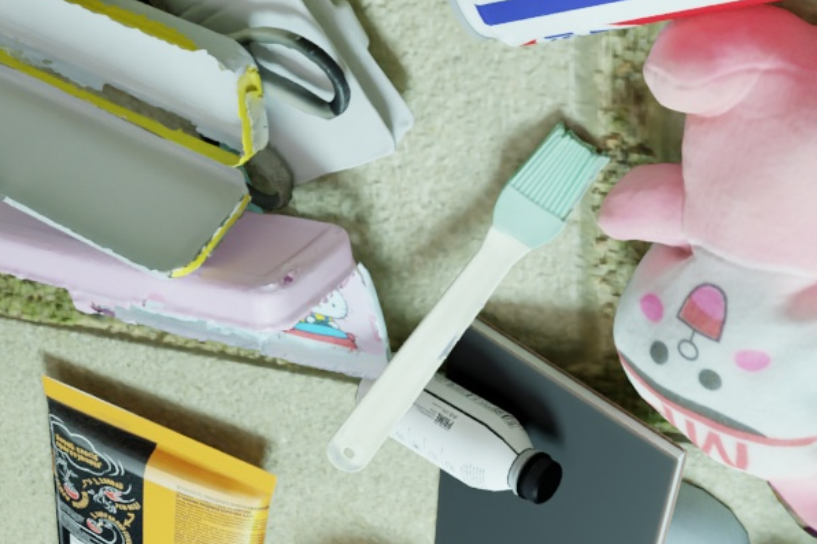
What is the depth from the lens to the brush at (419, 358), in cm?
59.6
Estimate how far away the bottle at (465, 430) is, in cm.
63.4
